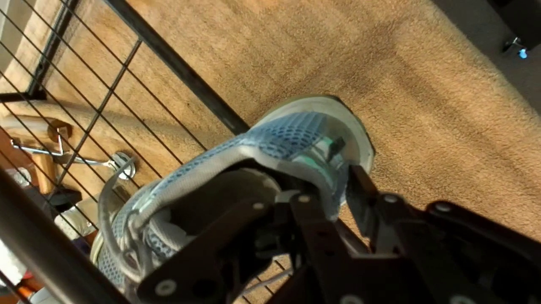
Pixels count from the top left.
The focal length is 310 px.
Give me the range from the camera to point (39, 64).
480mm
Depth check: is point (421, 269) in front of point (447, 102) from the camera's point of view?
yes
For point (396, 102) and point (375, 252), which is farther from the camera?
point (396, 102)
